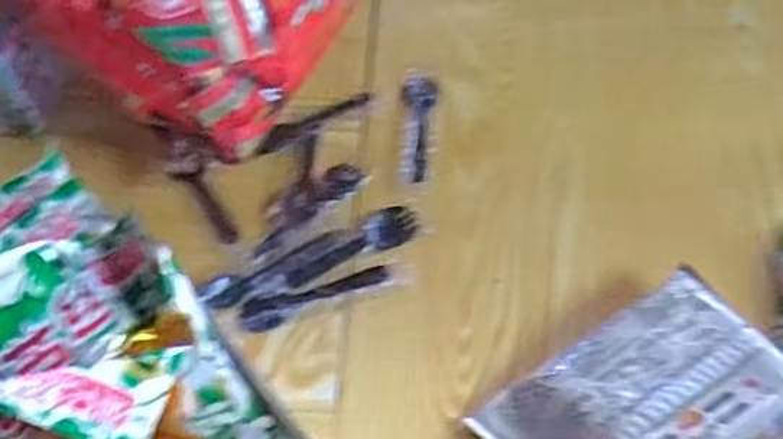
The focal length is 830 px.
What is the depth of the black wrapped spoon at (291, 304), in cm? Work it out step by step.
Edges: (238, 320), (390, 280)
Real span parallel to the image plane ≈ 11.3 cm
Span in pixels = √((390 − 238)² + (320 − 280)²) = 157 px
Depth = focal length × real span ÷ span in pixels = 830 × 11.3 ÷ 157 = 59.7 cm
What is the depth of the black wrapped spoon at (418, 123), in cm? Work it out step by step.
Edges: (422, 76), (407, 182)
Real span parallel to the image plane ≈ 8.9 cm
Span in pixels = √((422 − 407)² + (182 − 76)²) = 107 px
Depth = focal length × real span ÷ span in pixels = 830 × 8.9 ÷ 107 = 69.0 cm
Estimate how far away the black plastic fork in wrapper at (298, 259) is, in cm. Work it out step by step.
Edges: (207, 305), (415, 216)
Real span parallel to the image plane ≈ 16.8 cm
Span in pixels = √((415 − 207)² + (305 − 216)²) = 226 px
Depth = focal length × real span ÷ span in pixels = 830 × 16.8 ÷ 226 = 61.7 cm
